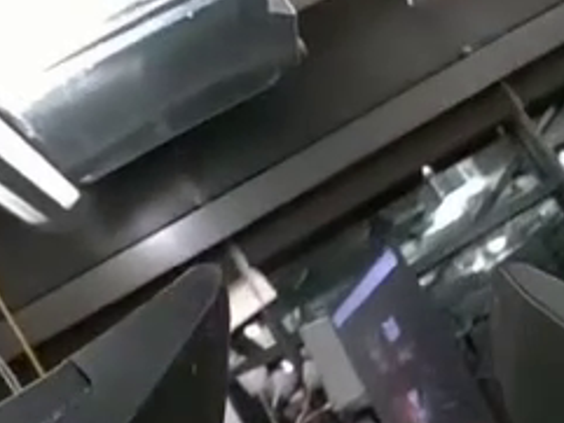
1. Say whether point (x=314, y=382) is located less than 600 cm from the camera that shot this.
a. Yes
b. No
a
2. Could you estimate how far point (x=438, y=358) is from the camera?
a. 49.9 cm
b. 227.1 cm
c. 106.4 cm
c
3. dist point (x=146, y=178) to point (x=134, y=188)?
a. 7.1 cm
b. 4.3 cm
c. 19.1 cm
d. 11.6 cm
a
